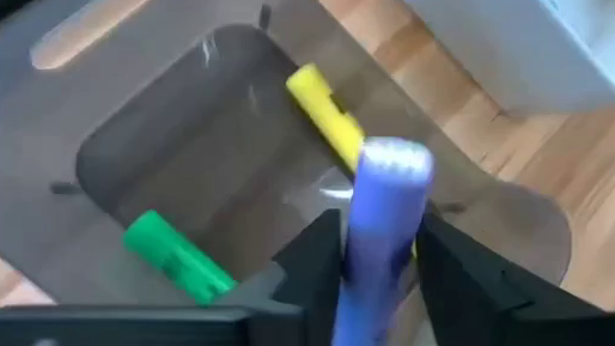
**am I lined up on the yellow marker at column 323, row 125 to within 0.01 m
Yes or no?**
no

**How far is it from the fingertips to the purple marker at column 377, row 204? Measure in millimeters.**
23 mm

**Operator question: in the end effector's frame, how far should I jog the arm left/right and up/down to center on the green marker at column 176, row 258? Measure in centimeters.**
left by 8.8 cm / down by 4.2 cm

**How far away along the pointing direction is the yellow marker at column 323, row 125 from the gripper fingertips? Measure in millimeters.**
95 mm

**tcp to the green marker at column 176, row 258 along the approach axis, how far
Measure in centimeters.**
4.9 cm

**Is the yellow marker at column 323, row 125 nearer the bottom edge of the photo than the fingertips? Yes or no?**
no

